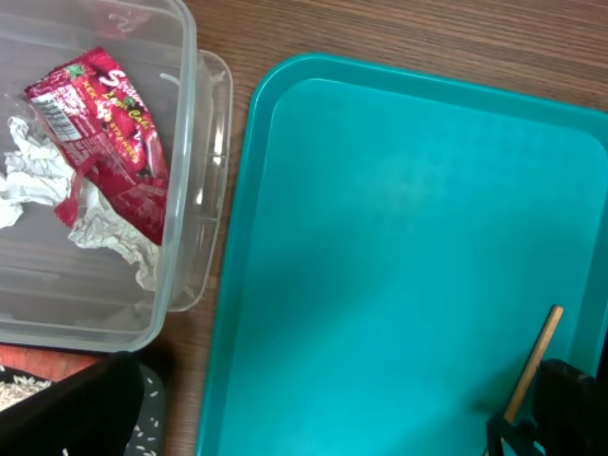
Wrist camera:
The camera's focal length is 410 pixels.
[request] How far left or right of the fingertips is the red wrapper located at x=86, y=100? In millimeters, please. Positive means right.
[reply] -167
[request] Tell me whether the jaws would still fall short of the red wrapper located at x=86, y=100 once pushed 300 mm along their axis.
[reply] nope
